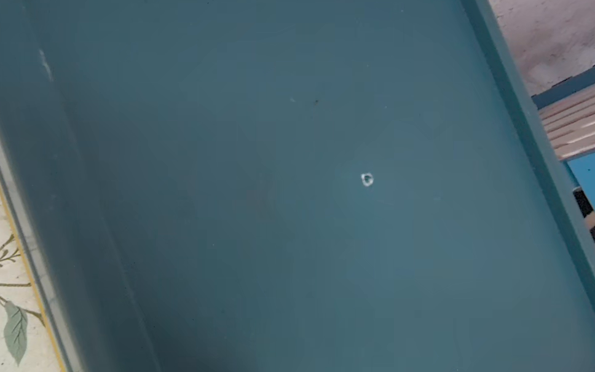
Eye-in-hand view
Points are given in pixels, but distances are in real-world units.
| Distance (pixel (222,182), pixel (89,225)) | 36 millimetres. |
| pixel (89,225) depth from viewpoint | 77 millimetres. |
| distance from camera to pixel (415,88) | 157 millimetres. |
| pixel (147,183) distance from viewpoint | 92 millimetres. |
